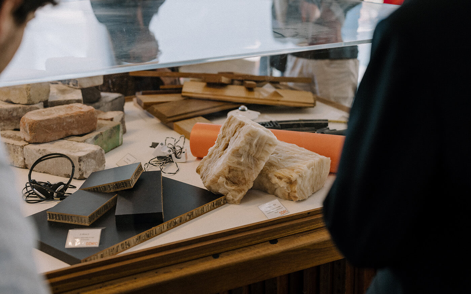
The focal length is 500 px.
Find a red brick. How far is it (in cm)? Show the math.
Pixel: (57, 123)
Edges: (20, 129), (96, 115)
Size in pixels = √((96 − 20)² + (129 − 115)²) = 77 px
Real size ≈ 21.2 cm
Depth = focal length × real size ÷ size in pixels = 500 × 21.2 ÷ 77 = 137.7 cm
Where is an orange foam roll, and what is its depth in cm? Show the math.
Pixel: (297, 137)
Edges: (189, 136), (342, 146)
Size in pixels = √((342 − 189)² + (146 − 136)²) = 153 px
Real size ≈ 41.9 cm
Depth = focal length × real size ÷ size in pixels = 500 × 41.9 ÷ 153 = 136.9 cm
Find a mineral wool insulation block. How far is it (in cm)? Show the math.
Pixel: (236, 158)
Edges: (215, 193), (256, 123)
Size in pixels = √((256 − 215)² + (193 − 123)²) = 81 px
Real size ≈ 19.1 cm
Depth = focal length × real size ÷ size in pixels = 500 × 19.1 ÷ 81 = 117.9 cm
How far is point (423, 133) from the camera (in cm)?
69.9
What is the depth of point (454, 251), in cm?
74.2
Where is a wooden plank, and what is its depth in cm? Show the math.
Pixel: (216, 75)
Edges: (129, 73), (311, 80)
Size in pixels = √((311 − 129)² + (80 − 73)²) = 182 px
Real size ≈ 69.6 cm
Depth = focal length × real size ÷ size in pixels = 500 × 69.6 ÷ 182 = 191.2 cm
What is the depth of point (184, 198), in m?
1.190
